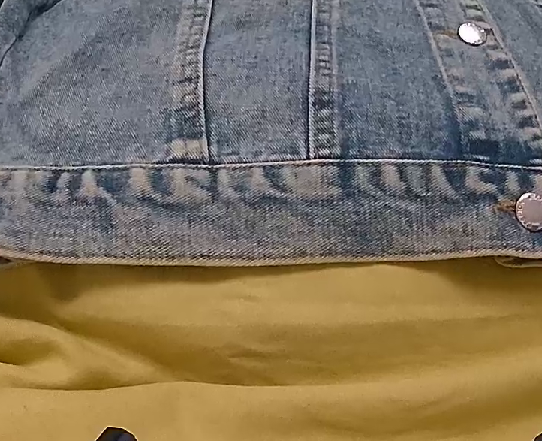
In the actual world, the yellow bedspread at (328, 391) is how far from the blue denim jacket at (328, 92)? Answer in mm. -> Estimated: 121mm.
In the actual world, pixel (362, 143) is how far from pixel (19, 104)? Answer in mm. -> Estimated: 158mm.
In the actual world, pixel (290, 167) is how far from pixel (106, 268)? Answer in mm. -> Estimated: 78mm.
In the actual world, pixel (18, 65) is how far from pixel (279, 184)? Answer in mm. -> Estimated: 157mm.
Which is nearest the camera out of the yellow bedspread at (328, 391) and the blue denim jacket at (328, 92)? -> The closer one is the yellow bedspread.
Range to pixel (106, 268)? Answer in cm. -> I'd say 16.5cm.
